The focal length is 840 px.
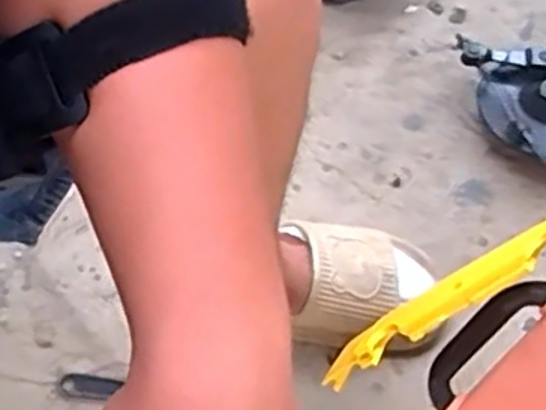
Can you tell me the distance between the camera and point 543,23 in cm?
103.2

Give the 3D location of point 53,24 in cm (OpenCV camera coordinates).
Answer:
(-7.4, -6.1, 28.0)

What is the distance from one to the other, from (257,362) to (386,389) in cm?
57.3

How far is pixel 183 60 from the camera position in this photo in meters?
0.284

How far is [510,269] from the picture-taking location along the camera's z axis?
0.558 m

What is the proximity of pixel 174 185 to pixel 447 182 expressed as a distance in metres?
0.688

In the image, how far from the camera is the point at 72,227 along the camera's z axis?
85.9cm

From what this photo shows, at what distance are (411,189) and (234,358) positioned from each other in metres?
0.669

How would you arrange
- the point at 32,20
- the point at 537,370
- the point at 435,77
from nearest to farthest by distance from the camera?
1. the point at 32,20
2. the point at 537,370
3. the point at 435,77

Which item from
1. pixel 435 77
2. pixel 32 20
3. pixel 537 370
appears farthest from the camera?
pixel 435 77

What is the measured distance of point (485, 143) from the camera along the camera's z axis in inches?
37.37

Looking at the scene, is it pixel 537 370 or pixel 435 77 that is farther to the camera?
pixel 435 77

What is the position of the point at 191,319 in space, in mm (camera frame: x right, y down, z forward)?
(-27, 37, 271)

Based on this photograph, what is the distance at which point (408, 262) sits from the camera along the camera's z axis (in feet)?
2.774

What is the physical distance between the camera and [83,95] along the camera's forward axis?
283mm

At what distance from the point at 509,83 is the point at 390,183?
160 mm

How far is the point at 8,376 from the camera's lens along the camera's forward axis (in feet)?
2.597

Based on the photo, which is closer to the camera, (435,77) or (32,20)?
(32,20)

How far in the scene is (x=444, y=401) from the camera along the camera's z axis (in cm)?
64.5

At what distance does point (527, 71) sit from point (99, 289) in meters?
0.499

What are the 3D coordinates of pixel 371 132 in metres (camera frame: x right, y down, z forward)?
(0.103, -0.077, 0.940)

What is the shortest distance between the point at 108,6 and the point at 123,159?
50 millimetres
